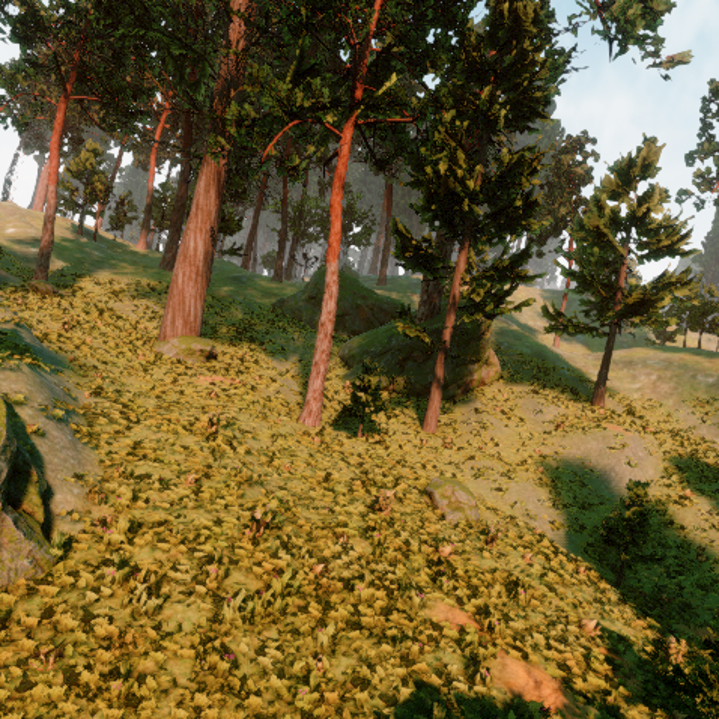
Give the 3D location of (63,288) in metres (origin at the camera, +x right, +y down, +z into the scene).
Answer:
(-18.09, -4.39, 31.64)

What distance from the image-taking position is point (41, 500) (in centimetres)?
1057

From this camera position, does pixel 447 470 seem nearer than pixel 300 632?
No

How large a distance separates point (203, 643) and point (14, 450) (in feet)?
17.0

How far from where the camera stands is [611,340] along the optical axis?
29188 mm

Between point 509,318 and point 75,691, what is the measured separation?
6268 cm

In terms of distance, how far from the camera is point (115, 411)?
16468 millimetres

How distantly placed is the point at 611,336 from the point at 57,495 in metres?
29.2

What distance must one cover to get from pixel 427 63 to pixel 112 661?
24116mm

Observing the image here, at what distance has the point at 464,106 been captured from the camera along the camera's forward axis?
23.4m

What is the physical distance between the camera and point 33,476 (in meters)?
10.8

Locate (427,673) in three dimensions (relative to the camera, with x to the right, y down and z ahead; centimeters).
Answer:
(137, 613, 927)

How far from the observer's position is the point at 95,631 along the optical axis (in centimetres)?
869

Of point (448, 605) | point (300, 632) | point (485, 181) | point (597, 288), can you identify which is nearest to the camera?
point (300, 632)

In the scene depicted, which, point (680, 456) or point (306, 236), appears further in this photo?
point (306, 236)

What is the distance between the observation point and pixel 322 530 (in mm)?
13400

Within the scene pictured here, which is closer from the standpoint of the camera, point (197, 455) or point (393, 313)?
point (197, 455)

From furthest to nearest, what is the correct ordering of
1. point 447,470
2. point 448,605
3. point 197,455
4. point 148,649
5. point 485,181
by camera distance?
point 485,181, point 447,470, point 197,455, point 448,605, point 148,649

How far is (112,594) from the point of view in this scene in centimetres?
954

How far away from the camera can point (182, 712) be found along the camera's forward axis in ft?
25.2

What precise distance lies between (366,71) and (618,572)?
78.5 ft

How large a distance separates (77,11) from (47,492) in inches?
1303

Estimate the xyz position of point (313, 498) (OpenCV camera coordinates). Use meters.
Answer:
(-1.36, 4.39, 15.28)
